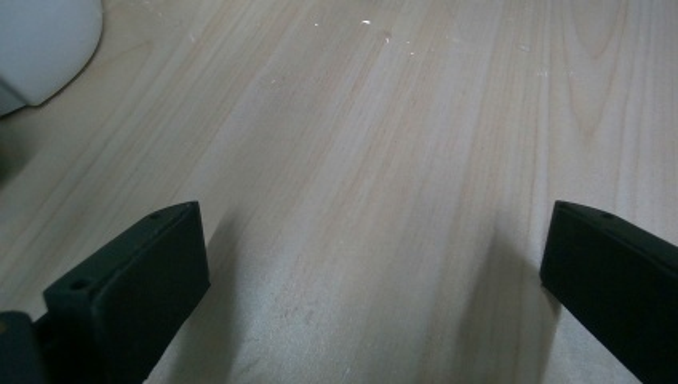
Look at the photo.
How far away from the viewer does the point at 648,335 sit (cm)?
about 5.8cm
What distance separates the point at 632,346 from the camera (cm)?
about 6.1cm
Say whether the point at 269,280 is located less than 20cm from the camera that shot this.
yes
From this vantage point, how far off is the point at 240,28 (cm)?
about 14.1cm
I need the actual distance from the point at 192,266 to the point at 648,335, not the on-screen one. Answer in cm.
about 8.9cm
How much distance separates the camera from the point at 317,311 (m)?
about 0.092m
